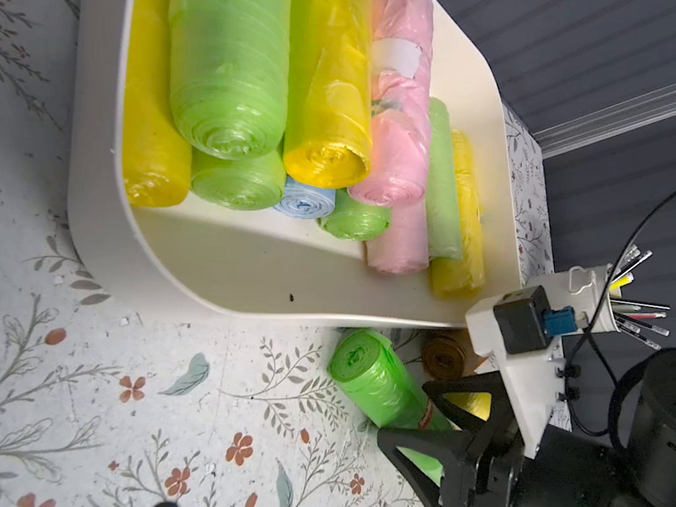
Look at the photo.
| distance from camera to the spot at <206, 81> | 182 millimeters |
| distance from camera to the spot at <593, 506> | 215 millimeters |
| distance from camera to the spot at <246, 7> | 191 millimeters |
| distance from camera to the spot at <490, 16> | 573 millimeters |
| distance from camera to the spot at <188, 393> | 232 millimeters |
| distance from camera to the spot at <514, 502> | 237 millimeters |
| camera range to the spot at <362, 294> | 338 millimeters |
